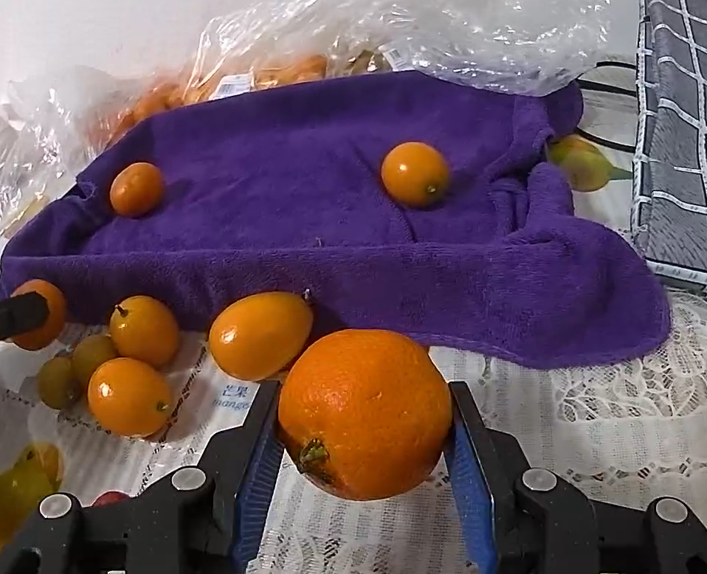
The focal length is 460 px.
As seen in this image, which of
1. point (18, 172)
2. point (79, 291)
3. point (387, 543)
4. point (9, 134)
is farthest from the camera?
point (9, 134)

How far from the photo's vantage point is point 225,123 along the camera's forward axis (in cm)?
35.4

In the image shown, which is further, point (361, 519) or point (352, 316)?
point (352, 316)

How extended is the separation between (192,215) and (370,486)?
23.0cm

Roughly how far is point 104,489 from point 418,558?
12.4 centimetres

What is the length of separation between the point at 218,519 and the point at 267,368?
9.6 centimetres

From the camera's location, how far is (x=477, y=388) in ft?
0.505

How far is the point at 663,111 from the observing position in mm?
198

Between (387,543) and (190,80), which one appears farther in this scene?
(190,80)

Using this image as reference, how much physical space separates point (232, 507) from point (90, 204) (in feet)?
0.959

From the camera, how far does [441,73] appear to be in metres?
0.282

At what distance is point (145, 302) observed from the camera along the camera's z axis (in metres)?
0.183

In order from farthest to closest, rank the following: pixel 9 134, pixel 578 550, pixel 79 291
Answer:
pixel 9 134 > pixel 79 291 > pixel 578 550

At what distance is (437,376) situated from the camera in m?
0.107

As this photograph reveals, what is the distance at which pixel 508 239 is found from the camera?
0.501 ft

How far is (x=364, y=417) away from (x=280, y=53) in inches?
16.20

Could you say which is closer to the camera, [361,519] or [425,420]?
[425,420]

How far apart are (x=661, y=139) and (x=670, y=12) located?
5.71 inches

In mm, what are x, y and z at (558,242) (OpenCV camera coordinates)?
(68, -15, 140)

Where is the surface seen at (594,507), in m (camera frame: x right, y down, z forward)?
(0.046, 0.043, 0.071)

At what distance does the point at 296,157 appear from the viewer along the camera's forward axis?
30.5 cm

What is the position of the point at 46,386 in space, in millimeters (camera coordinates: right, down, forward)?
(-145, 48, 176)

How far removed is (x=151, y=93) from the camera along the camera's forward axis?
449 millimetres
